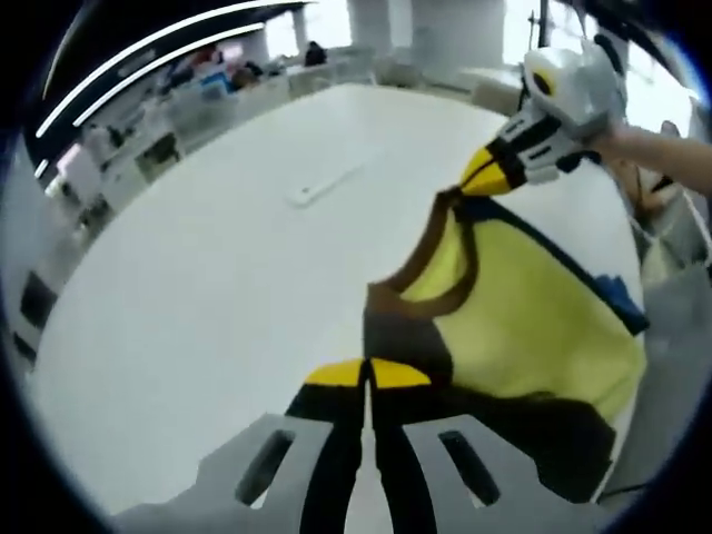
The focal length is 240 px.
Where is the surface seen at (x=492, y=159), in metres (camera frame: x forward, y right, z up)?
(0.182, 0.117, 0.093)

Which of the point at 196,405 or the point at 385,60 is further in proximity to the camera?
the point at 385,60

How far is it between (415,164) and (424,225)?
15.4 centimetres

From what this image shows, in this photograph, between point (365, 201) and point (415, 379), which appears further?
point (365, 201)

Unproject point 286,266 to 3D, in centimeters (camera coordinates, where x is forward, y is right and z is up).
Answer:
(26.2, -9.1, -0.7)

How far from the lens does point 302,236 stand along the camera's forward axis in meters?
0.290

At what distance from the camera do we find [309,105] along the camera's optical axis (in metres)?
0.677

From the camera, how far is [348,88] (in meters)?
0.814

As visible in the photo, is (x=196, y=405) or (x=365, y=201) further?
(x=365, y=201)

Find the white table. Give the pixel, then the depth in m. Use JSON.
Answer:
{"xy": [223, 278], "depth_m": 0.255}

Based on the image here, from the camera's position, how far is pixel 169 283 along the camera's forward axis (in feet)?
0.836

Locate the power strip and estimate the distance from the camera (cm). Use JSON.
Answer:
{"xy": [323, 184], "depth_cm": 35.7}

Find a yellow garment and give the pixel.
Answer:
[523,323]

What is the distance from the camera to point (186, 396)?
0.164 metres

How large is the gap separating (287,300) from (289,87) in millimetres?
2362

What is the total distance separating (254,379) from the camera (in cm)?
18.3

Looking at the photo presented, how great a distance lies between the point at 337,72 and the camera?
1720 mm

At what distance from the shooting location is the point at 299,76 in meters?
1.807

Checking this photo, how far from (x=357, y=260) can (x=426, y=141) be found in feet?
1.097

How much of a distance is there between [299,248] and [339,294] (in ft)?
0.270
